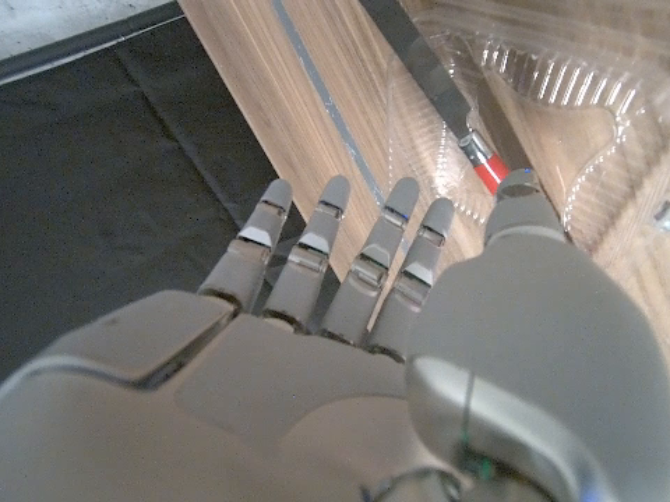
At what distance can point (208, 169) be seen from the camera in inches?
20.71

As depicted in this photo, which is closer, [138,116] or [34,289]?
[34,289]

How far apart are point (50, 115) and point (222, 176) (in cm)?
22.1

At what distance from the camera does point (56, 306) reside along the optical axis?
0.46 metres

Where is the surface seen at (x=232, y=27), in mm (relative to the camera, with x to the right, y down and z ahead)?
(-121, -251, 402)

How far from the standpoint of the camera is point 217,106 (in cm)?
53.6

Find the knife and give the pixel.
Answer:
(454, 112)

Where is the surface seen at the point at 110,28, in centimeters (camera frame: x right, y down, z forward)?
(-33.4, -31.0, 52.1)

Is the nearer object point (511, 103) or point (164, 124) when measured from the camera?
point (511, 103)

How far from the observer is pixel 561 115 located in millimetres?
140

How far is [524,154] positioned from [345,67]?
0.16 meters

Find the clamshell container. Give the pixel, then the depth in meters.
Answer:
(586, 103), 0.130 meters

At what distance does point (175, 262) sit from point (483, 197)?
0.46 m

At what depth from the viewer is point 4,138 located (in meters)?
0.46

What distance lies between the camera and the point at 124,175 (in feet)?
1.62

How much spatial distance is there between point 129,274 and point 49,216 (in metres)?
0.12

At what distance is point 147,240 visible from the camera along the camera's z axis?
19.50 inches

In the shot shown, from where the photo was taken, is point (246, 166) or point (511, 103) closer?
point (511, 103)

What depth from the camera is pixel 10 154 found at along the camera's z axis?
18.17 inches
